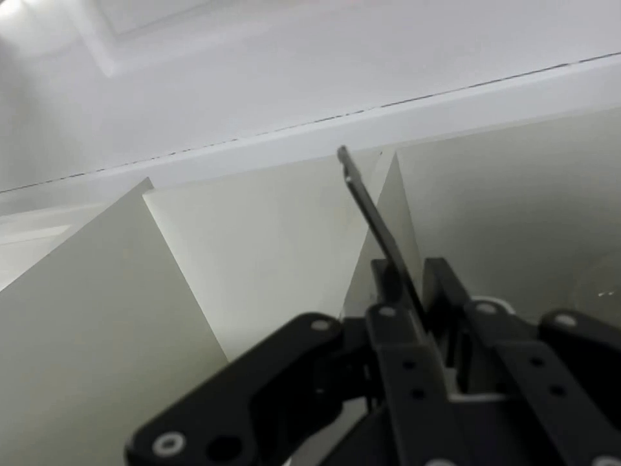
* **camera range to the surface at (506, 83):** 49.3 cm
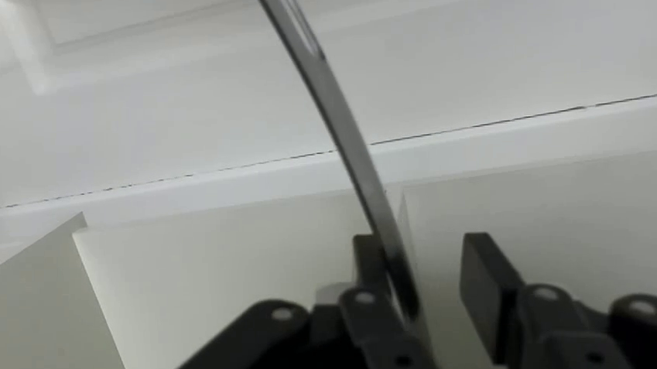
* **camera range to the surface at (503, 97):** 51.6 cm
